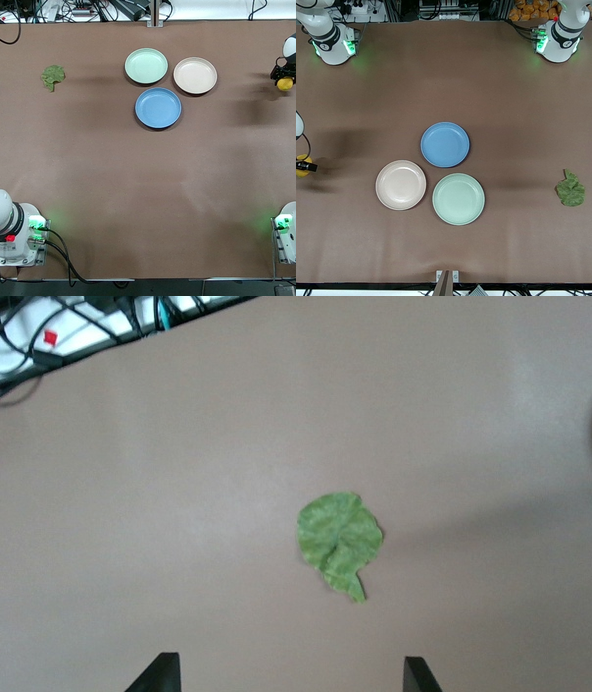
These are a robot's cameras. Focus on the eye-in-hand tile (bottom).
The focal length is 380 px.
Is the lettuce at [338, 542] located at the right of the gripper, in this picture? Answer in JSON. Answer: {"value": true}
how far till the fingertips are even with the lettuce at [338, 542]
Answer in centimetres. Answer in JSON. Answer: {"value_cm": 34}
